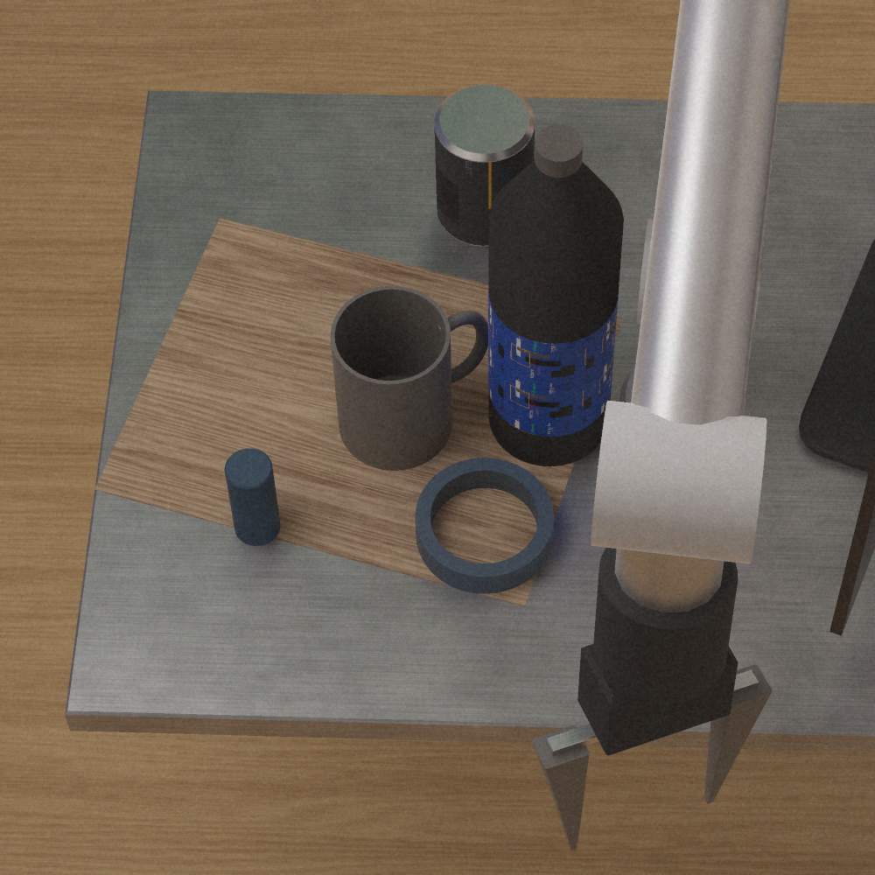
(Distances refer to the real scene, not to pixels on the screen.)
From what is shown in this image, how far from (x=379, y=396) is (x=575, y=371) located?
0.136 m

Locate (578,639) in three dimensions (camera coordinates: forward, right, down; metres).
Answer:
(1.694, 0.098, 0.139)

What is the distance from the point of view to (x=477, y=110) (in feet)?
5.934

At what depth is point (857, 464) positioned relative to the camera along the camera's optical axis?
1.757m

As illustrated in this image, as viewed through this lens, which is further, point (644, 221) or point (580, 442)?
point (644, 221)

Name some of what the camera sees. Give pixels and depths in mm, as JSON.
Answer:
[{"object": "bottle", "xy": [552, 304], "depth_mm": 1601}, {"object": "can", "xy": [479, 155], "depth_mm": 1787}]

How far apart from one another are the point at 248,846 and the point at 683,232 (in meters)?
1.298

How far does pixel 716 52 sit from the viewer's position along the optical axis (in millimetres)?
1217

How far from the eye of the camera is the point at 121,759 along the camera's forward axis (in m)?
2.412

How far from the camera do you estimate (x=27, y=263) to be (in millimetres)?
2742

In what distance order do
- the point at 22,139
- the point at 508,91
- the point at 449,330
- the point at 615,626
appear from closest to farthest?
the point at 615,626 → the point at 449,330 → the point at 508,91 → the point at 22,139

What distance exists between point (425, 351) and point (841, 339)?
31.0 centimetres

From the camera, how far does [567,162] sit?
1.525 m

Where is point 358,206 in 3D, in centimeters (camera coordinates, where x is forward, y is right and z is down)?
(190.2, -6.1, -17.9)

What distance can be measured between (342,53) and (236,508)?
4.273 feet

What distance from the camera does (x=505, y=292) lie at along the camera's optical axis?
161.6 cm

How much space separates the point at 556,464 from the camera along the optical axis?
176.7cm

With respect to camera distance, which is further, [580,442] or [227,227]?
[227,227]
